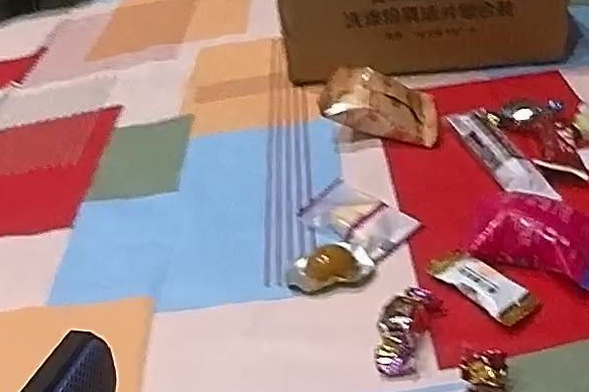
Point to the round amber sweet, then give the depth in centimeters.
(328, 269), 32 cm
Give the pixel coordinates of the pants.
Not visible
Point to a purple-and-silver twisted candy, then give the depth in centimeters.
(401, 332), 27 cm
